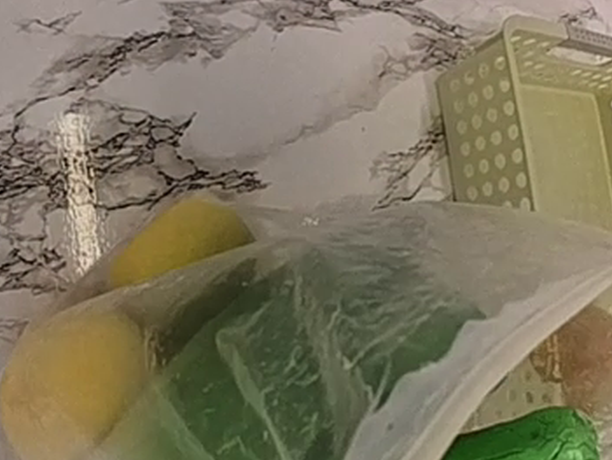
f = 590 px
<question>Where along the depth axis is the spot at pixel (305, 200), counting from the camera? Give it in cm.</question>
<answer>From where the picture was taken, the spot at pixel (305, 200) is about 34.9 centimeters away.</answer>
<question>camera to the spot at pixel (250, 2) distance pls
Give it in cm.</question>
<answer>From where the picture was taken, the spot at pixel (250, 2) is about 34.9 centimeters away.</answer>
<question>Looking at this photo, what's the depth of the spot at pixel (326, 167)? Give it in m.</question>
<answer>Seen from the camera, the spot at pixel (326, 167) lies at a depth of 0.358 meters.</answer>
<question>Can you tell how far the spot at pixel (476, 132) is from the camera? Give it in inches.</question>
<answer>From the viewpoint of this photo, the spot at pixel (476, 132) is 14.5 inches away.</answer>
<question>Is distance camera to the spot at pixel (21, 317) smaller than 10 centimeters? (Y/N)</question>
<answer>N</answer>
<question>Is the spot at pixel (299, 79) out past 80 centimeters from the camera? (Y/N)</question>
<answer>N</answer>
